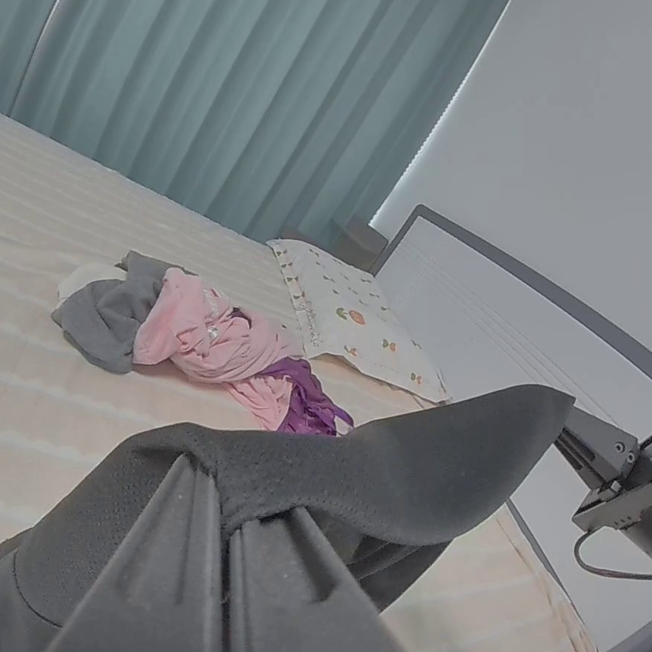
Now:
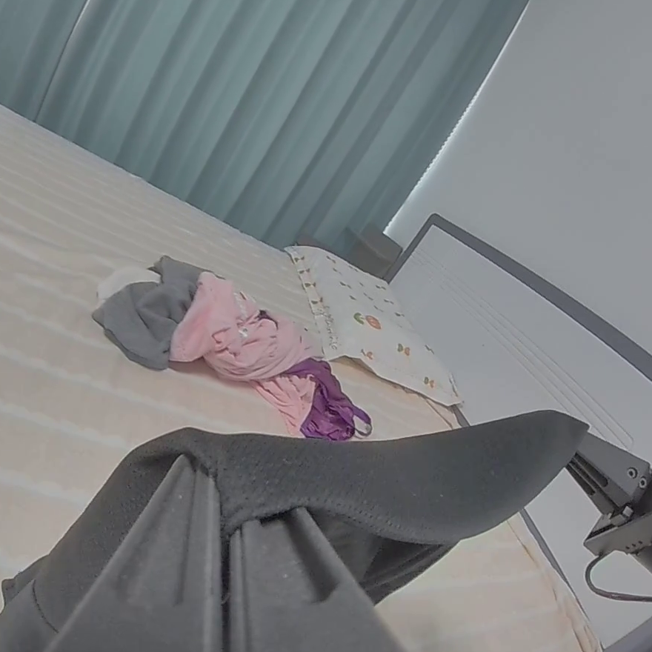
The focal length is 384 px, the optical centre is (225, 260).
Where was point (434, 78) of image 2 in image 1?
[419, 66]
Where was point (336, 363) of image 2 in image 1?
[317, 361]
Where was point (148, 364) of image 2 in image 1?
[109, 368]
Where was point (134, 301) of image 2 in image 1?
[95, 300]
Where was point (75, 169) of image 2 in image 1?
[46, 163]
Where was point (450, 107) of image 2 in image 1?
[436, 97]
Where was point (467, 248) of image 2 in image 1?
[454, 239]
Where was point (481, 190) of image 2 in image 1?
[468, 179]
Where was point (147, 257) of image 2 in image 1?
[115, 253]
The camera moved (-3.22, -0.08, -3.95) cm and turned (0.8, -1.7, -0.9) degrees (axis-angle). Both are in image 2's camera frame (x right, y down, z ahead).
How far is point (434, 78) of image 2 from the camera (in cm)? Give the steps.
In image 1: (419, 66)
Lens distortion: too large to triangulate
Depth ≈ 153.5 cm
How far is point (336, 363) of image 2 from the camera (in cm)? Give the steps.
In image 1: (317, 361)
Lens distortion: small
With the camera's turn undone = (317, 361) rotated by (-0.8, 1.7, 0.9) degrees = (328, 369)
Parallax in x = 328 − 336 = -8 px, too small to triangulate
Depth ≈ 86.6 cm
